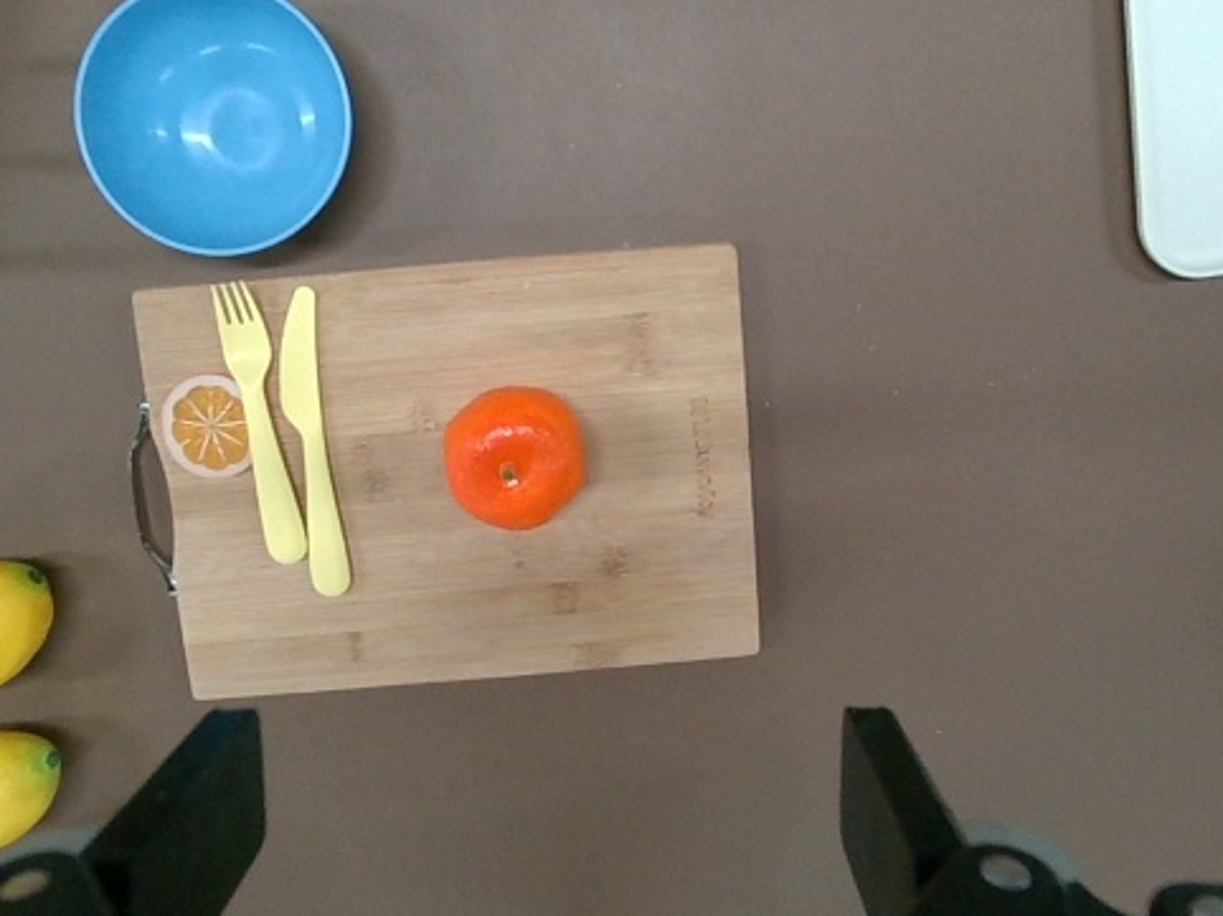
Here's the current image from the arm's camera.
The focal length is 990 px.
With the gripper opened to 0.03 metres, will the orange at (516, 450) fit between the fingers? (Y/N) N
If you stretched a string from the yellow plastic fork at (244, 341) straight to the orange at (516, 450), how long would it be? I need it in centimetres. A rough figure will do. Straight line: 17 centimetres.
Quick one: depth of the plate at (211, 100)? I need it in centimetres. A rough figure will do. 52 centimetres.
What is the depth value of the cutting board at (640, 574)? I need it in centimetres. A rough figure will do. Around 56 centimetres.
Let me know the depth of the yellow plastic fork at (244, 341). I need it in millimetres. Somewhere near 531 millimetres.
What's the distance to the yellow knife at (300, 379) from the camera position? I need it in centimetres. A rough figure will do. 54 centimetres, roughly.
